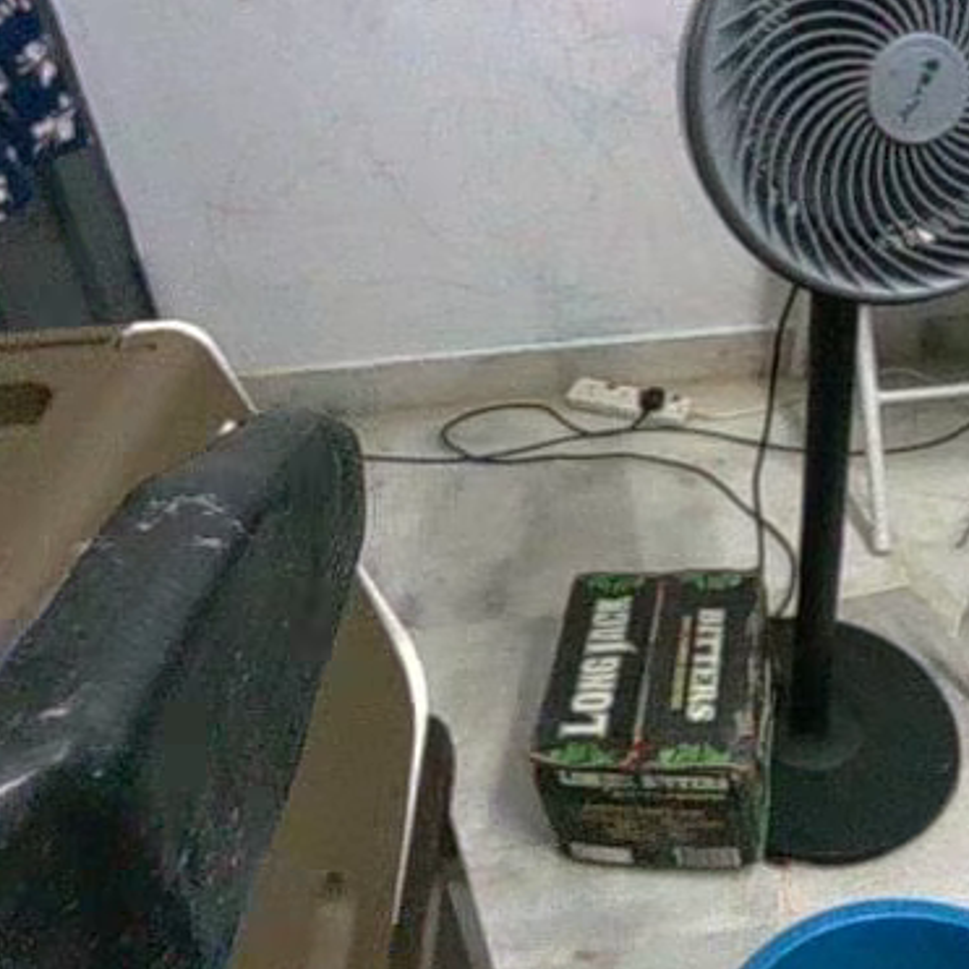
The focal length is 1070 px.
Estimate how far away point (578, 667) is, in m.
0.94
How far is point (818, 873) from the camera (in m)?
0.92
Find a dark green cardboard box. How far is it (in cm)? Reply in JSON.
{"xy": [656, 714], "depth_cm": 88.7}
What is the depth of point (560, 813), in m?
0.90
